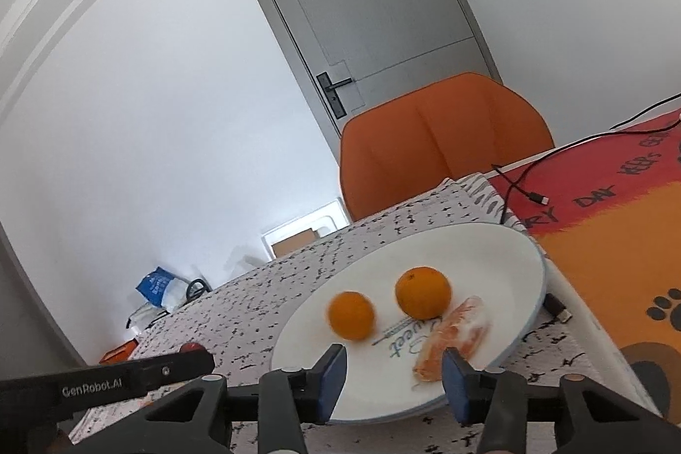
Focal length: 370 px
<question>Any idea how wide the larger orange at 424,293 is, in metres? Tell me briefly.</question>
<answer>The larger orange at 424,293 measures 0.04 m across.</answer>
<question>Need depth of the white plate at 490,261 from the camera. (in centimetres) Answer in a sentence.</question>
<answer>Measured from the camera, the white plate at 490,261 is 28 cm away.</answer>
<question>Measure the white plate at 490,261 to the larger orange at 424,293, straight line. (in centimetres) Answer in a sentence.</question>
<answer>The actual distance between the white plate at 490,261 and the larger orange at 424,293 is close to 6 cm.</answer>
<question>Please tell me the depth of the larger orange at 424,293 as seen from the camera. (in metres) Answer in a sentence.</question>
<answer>The distance from the camera to the larger orange at 424,293 is 0.26 m.</answer>
